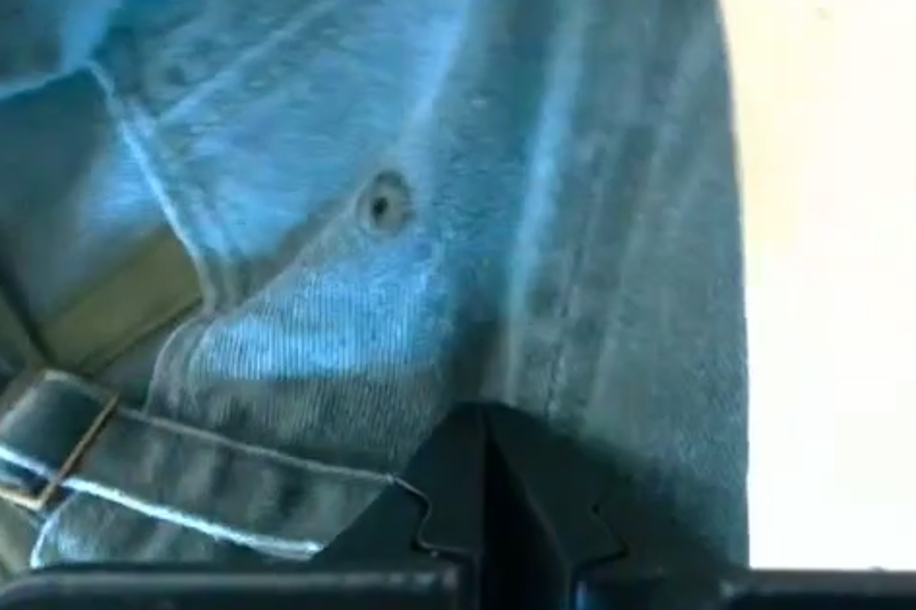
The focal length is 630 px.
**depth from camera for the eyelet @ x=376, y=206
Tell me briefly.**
The depth is 10.3 cm.

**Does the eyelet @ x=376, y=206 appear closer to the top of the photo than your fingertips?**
Yes.

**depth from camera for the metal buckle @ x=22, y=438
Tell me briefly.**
The depth is 10.3 cm.

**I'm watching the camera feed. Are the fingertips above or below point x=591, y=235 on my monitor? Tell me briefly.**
In the shot, the fingertips are below point x=591, y=235.

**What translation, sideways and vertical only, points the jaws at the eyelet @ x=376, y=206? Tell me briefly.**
2.0 cm left and 3.9 cm up in the gripper frame.

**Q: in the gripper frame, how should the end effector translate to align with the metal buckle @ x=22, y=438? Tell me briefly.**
The offset is 7.8 cm left and 0.4 cm up.

